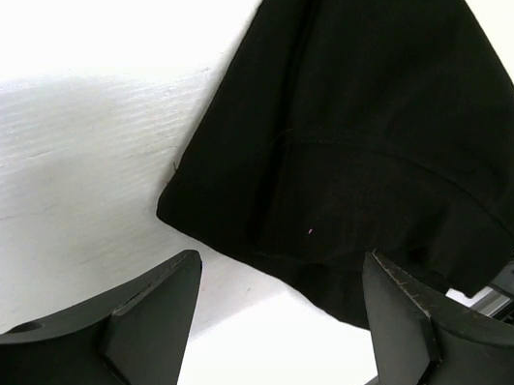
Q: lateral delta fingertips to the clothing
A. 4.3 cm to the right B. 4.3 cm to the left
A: A
